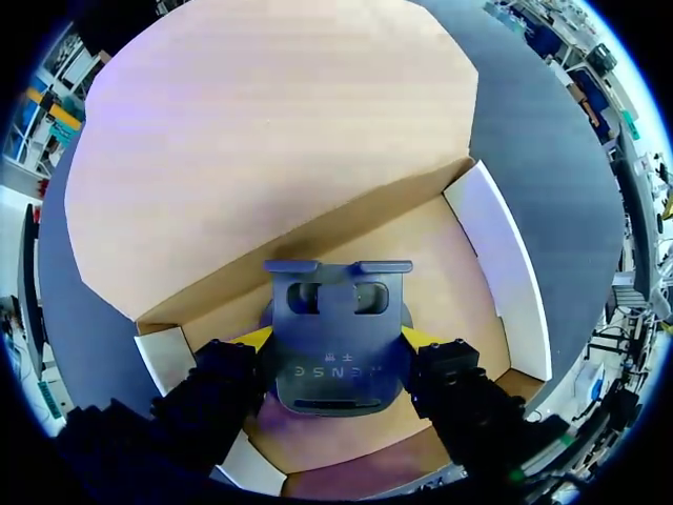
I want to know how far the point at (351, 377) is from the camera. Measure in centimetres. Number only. 8.6
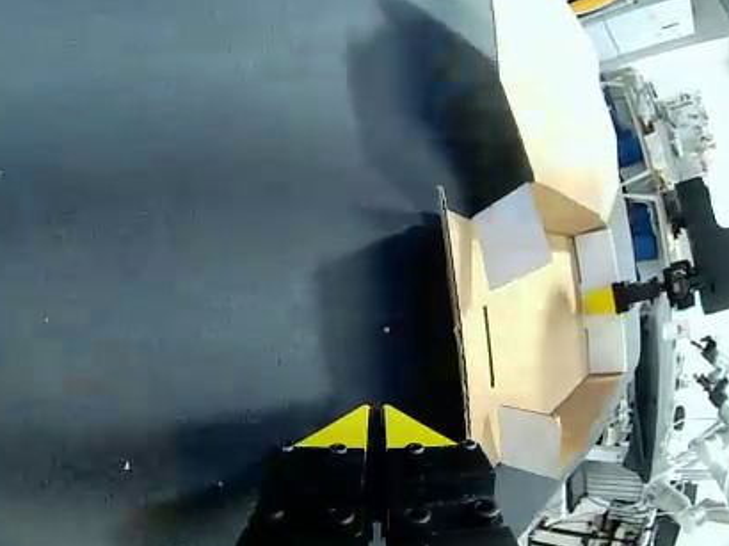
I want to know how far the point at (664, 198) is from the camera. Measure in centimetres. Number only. 313.0
